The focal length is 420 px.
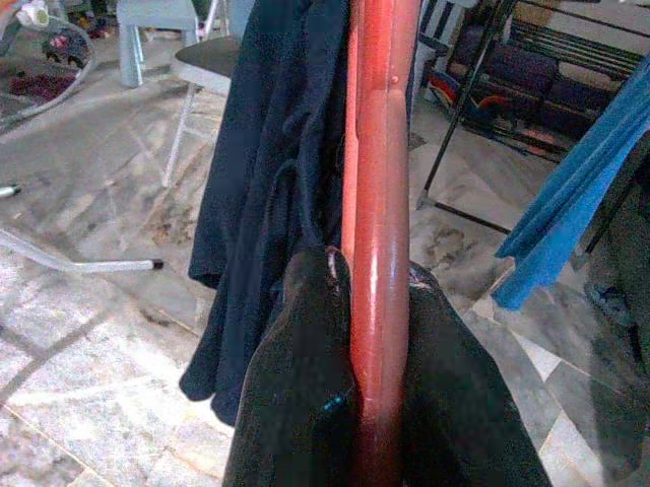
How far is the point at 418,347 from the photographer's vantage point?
0.207 ft

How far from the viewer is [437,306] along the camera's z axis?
7.1cm

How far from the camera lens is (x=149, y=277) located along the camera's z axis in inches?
38.36

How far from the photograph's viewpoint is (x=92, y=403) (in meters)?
0.764

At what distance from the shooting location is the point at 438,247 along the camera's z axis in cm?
130.7

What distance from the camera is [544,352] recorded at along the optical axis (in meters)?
1.105

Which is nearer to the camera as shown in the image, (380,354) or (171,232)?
(380,354)

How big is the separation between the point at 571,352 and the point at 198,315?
0.992 m

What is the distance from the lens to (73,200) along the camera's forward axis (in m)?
1.091

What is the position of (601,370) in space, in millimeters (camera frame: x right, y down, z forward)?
(739, 344, 1106)

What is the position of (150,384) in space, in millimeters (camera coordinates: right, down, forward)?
(-350, 278, 811)

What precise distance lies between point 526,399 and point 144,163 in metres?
1.237

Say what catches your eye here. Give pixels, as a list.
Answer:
- red hanger (380, 203)

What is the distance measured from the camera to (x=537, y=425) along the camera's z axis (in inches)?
37.10

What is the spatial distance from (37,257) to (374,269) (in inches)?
35.10

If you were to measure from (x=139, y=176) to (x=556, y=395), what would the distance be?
127.2 centimetres

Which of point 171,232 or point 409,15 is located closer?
point 409,15

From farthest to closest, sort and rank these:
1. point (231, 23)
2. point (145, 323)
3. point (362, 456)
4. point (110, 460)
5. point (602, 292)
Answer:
point (602, 292) > point (231, 23) > point (145, 323) > point (110, 460) > point (362, 456)
